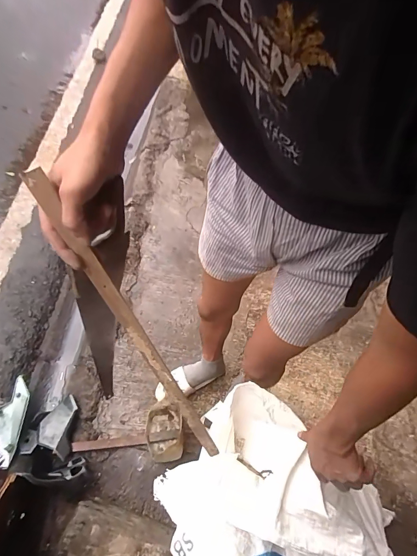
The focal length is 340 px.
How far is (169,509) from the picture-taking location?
2.282 feet

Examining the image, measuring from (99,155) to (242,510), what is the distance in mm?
722

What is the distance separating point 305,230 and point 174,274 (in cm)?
113.9

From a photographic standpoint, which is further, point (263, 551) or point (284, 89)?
point (263, 551)

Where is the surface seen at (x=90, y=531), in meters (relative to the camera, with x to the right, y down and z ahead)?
(-0.330, 0.712, 0.822)

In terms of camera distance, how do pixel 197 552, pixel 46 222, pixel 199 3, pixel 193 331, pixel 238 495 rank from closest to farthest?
pixel 199 3 → pixel 46 222 → pixel 197 552 → pixel 238 495 → pixel 193 331

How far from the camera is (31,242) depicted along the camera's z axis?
157.5 cm

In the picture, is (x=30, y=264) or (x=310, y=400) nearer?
(x=310, y=400)

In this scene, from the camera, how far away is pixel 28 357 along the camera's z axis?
128.8cm

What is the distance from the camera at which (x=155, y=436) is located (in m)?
1.13

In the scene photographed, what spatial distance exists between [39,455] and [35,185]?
1.08 meters

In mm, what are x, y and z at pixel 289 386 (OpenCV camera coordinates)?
(316, 437, 1303)

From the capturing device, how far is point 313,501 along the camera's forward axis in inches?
24.22

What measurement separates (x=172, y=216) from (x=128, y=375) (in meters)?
0.88

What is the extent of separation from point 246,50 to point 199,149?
1.93 metres

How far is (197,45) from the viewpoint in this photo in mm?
310

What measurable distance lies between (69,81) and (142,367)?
6.596 feet

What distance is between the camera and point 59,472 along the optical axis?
40.29 inches

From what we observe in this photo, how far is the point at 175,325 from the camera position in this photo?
4.691 ft

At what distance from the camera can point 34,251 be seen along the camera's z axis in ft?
5.08

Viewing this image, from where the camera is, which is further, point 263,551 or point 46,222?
point 263,551

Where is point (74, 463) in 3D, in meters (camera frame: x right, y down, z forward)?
(-0.453, 0.631, 1.031)

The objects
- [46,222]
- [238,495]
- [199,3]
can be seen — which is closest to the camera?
[199,3]
